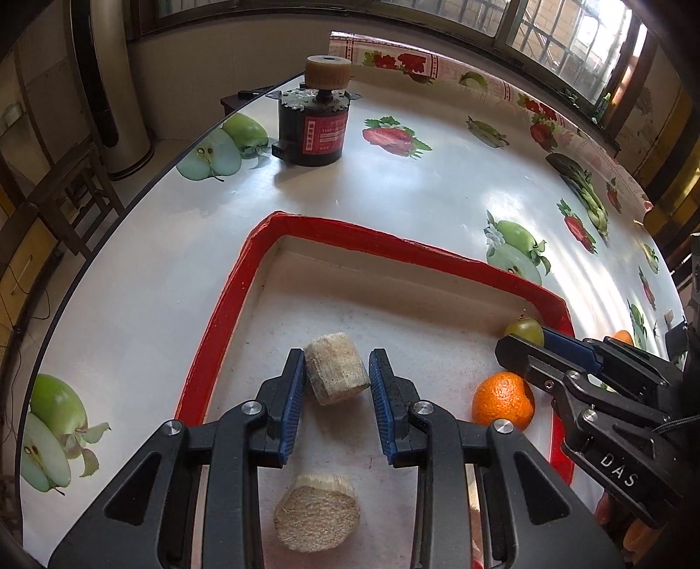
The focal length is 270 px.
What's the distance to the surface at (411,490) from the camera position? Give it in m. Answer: Its depth is about 0.101 m.
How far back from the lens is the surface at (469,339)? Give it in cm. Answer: Estimated at 14.5 cm.
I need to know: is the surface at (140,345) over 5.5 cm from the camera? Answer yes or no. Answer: yes
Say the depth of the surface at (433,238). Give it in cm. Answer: Depth: 18.5 cm.
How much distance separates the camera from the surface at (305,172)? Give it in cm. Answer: Looks like 20.5 cm.
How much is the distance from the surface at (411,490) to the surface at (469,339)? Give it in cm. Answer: ~9.2 cm
